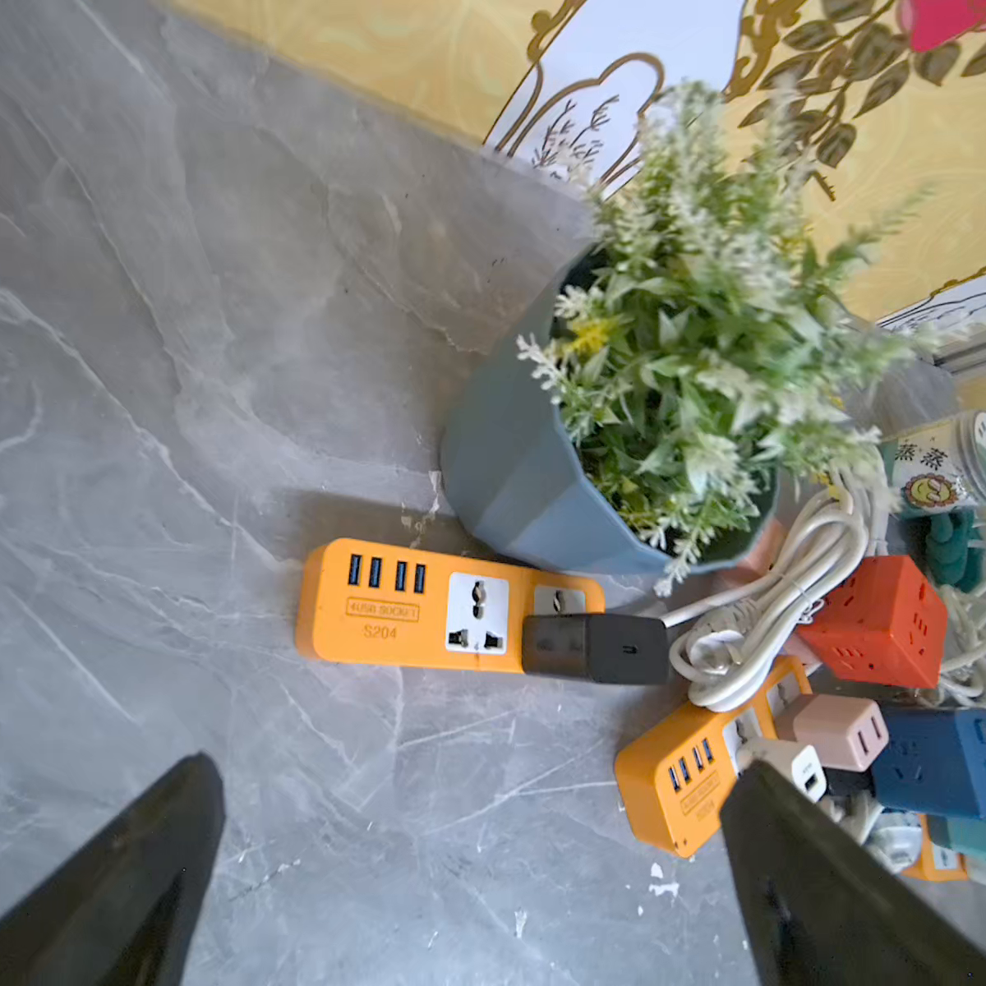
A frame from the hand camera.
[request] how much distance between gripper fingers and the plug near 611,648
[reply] Around 15.8 cm to the plug near 611,648.
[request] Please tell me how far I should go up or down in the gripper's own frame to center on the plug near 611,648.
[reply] Shift 8.1 cm down.
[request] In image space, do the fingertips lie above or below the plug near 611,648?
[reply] In the image, the fingertips are below the plug near 611,648.
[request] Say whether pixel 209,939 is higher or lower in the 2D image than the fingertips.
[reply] Pixel 209,939 is lower in the 2D image.
